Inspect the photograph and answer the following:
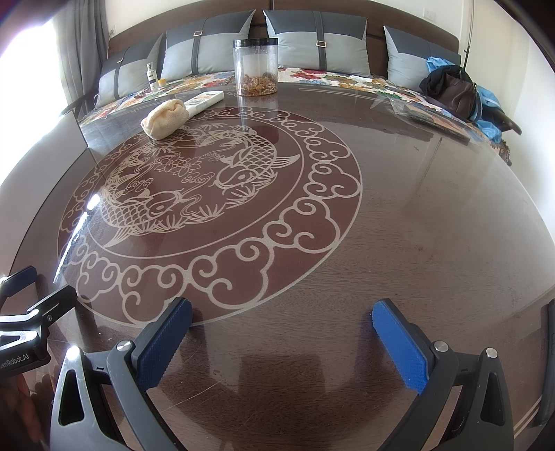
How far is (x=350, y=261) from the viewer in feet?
0.434

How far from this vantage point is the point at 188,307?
10.6 cm

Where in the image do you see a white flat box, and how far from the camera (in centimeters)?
(202,101), 28.6 centimeters

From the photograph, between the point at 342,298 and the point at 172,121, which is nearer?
the point at 342,298

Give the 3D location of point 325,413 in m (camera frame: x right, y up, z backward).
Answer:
(0.023, -0.089, -0.080)

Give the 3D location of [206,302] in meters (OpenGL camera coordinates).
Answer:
(-0.044, -0.038, -0.116)

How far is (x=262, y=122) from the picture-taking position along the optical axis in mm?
252

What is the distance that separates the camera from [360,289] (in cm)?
12.1

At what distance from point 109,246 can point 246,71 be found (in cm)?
36.4

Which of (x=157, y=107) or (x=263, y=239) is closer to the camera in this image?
(x=263, y=239)

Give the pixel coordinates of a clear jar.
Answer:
[255,68]

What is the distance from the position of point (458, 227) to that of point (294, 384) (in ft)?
0.626

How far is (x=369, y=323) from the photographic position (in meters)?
0.108

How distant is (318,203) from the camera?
162 mm

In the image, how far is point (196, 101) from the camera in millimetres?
286

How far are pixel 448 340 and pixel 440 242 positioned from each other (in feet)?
0.265

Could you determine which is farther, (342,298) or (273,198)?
(273,198)

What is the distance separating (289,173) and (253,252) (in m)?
0.085

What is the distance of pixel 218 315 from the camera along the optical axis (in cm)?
11.2

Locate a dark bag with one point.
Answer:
(451, 92)
